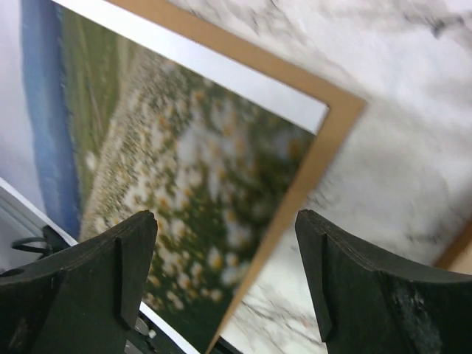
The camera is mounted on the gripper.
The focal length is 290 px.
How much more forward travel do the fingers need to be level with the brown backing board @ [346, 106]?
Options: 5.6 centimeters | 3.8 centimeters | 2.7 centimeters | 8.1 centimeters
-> 3.8 centimeters
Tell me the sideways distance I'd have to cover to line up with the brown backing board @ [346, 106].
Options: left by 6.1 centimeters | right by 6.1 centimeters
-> right by 6.1 centimeters
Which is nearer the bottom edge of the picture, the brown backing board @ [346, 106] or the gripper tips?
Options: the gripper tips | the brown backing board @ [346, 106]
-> the gripper tips
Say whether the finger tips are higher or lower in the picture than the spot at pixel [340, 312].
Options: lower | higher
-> higher
